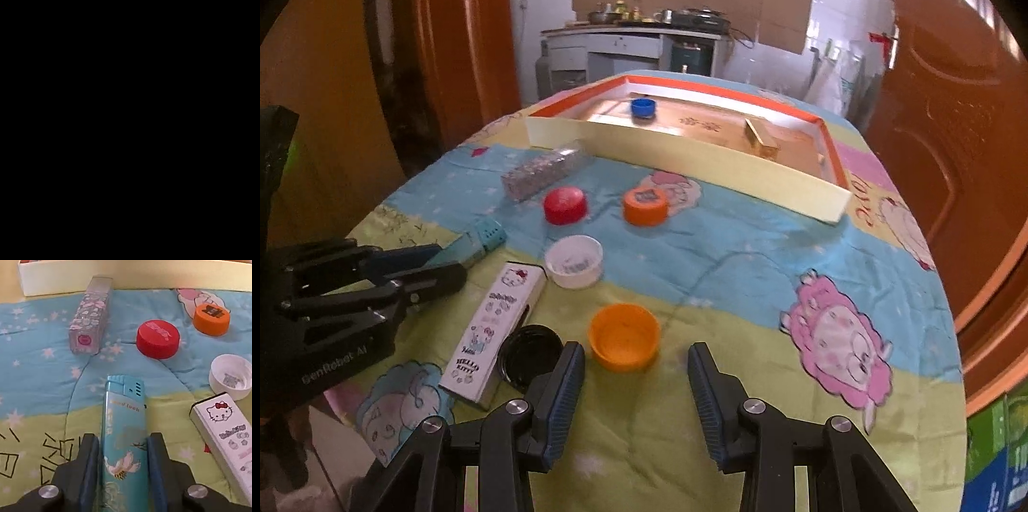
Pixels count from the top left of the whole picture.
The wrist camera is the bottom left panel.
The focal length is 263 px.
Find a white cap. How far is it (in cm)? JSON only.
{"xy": [232, 372], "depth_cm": 15.7}
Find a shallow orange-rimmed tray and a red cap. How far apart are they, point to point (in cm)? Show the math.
Shallow orange-rimmed tray: at (156, 282), depth ≈ 23.7 cm
Red cap: at (158, 338), depth ≈ 17.3 cm
Offset in the image plane ≈ 6.4 cm
Depth offset = 23.7 − 17.3 = 6.4 cm
Distance = √(offset in the image plane² + depth offset²) = √(6.4² + 6.4²) = 9.1 cm
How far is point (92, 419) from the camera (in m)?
0.14
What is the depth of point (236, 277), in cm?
24.3
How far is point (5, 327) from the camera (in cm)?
19.0
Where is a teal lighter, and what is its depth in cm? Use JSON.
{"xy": [125, 438], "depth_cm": 12.1}
